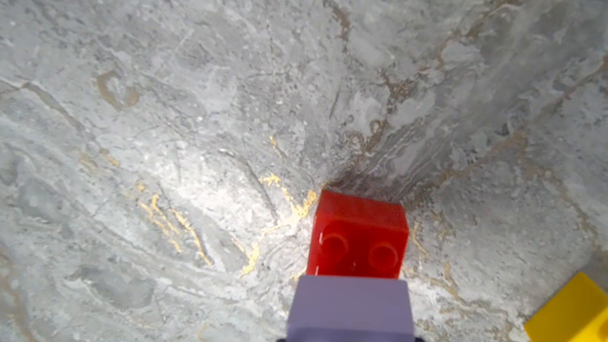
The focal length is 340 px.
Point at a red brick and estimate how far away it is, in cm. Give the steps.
Pixel: (358, 231)
Endpoints: (311, 231), (406, 245)
Apparent span = √((406 - 311)² + (245 - 231)²) = 96 px
Actual span ≈ 3.1 cm
Distance = focal length · actual span / apparent span = 340 · 3.1 / 96 = 11.0 cm
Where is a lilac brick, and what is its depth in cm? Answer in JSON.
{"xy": [351, 330], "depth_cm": 8.0}
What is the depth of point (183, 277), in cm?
13.9
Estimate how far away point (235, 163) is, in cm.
12.5
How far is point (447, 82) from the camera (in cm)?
11.5
